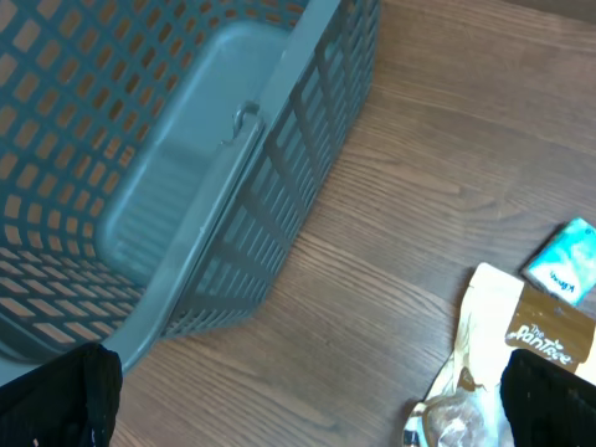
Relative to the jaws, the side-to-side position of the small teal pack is 10.2 inches to the right.
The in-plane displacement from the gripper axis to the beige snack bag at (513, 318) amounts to 7.3 inches to the right and 6.3 inches down.
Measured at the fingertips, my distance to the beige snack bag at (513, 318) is 12.8 inches.
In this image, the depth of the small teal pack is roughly 14.8 inches.
